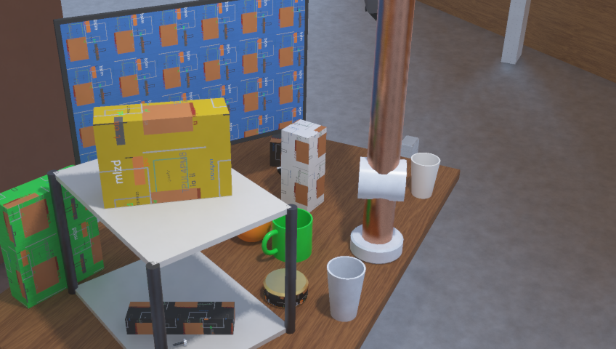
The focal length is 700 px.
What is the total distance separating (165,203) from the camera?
3.732ft

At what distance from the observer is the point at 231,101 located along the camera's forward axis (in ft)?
4.998

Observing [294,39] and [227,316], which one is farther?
[294,39]

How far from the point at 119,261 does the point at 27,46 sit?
120.3 centimetres

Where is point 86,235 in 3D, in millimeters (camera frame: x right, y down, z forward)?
(-422, 116, 1344)

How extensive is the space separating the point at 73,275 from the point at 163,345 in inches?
13.85

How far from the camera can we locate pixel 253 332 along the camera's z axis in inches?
48.78

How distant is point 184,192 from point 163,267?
0.315 meters

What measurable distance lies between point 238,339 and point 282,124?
0.569 m

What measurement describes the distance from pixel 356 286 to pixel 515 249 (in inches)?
59.39

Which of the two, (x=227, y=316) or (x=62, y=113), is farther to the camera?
(x=62, y=113)

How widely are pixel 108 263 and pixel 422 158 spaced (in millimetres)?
757

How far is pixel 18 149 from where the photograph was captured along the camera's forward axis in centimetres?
238.8

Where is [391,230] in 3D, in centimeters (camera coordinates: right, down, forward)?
(17.2, 11.6, 144.6)

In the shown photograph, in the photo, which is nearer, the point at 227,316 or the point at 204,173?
the point at 204,173

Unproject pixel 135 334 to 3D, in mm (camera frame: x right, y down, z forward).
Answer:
(-301, 279, 1227)

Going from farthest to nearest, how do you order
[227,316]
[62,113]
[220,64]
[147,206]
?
[62,113] > [220,64] > [227,316] > [147,206]

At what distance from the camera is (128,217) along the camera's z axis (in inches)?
43.27

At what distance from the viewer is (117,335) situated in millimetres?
1225

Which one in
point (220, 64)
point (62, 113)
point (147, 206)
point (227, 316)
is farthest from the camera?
point (62, 113)

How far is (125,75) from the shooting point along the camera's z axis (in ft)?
4.490

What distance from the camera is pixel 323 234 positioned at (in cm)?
153.3

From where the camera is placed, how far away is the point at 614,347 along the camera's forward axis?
7.024ft
